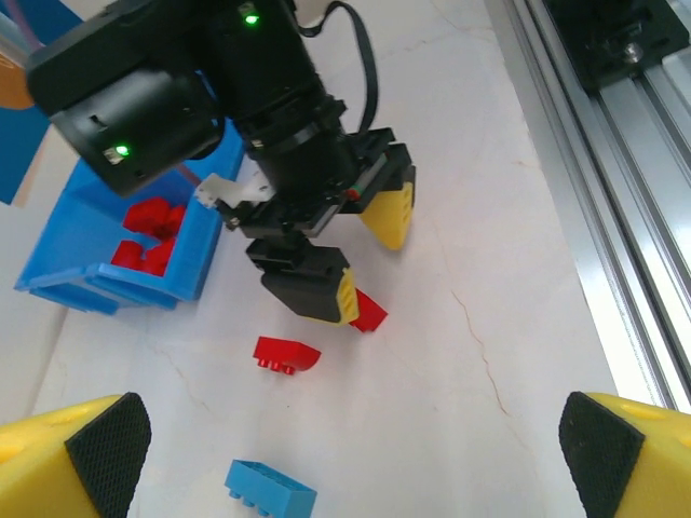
Question: The light blue lego located at (279,496), left or right of the fingertips, and how much (inches)?
Answer: 1.9 inches to the left

Question: remaining TCP advance to the red lego located at (286,356) (inches)?
Answer: ~8.1 inches

Question: how far left-right is the red lego located at (286,356) relative to the hand
I need it in inches.
Answer: 2.0 inches to the left

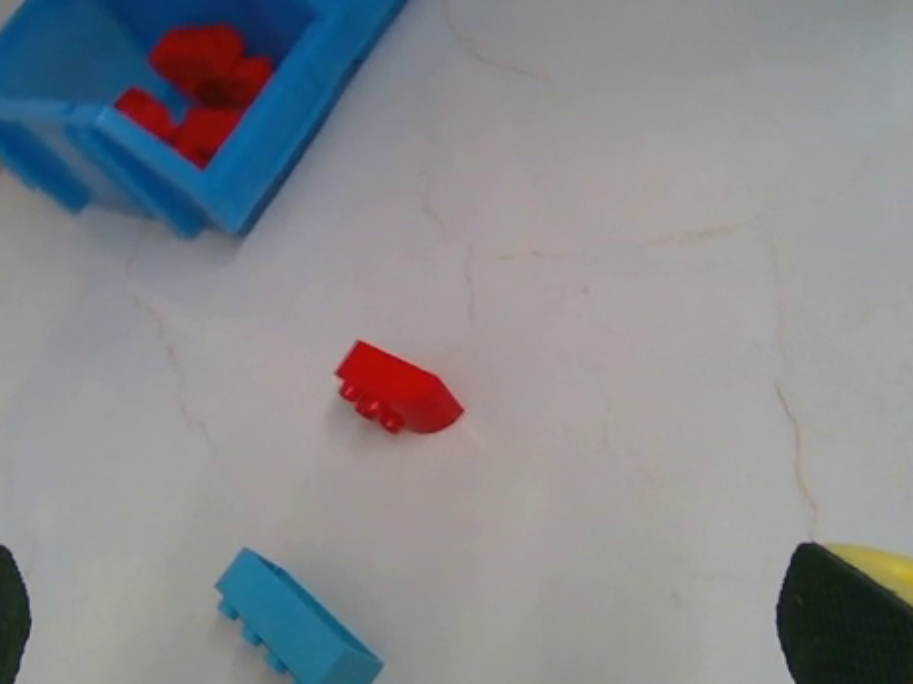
Question: The light blue lego located at (331,665), left or right of the fingertips, and how much (inches)?
Answer: 0.8 inches to the left

Question: remaining TCP advance to the light blue lego located at (331,665) (inches)?
Answer: ~4.5 inches

Question: how far left-right is the red lego located at (388,388) relative to the hand
I need it in inches.
Answer: 0.1 inches to the left

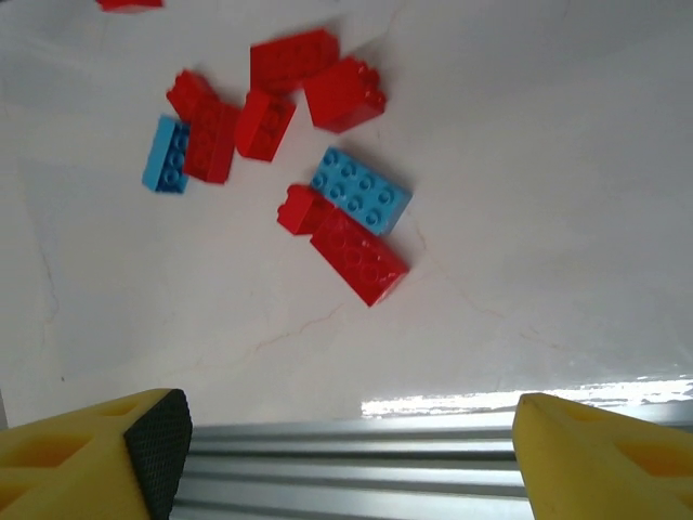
Question: The blue lego located at (371,199), left or right of the fingertips, and how much (inches)?
Answer: 0.6 inches to the right

Question: remaining TCP advance to the red lego located at (283,62) (inches)?
Answer: ~10.2 inches

Question: how far left-right is the red lego located at (283,62) relative to the hand
I need it in inches.
Answer: 1.8 inches to the left

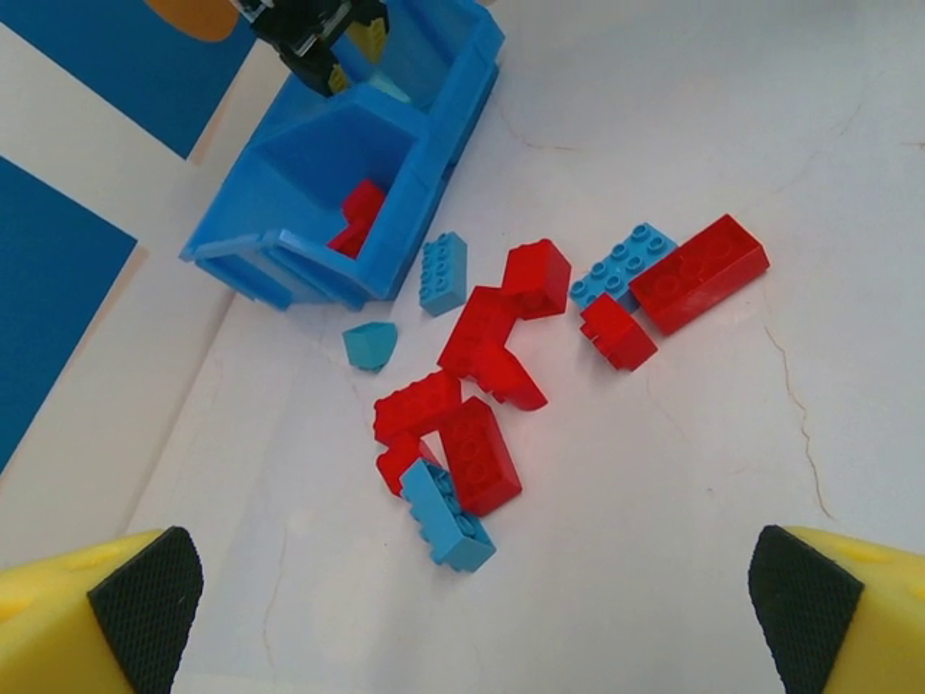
Question: The red lego located at (724,256), left or right of the fingertips, and how much (inches)?
Answer: 5.2 inches to the right

Question: remaining TCP advance to the small teal brick located at (444,253) (inches)?
Answer: ~14.3 inches

Question: how far left-right is the small teal brick located at (444,253) relative to the hand
I need it in inches.
Answer: 0.8 inches to the left

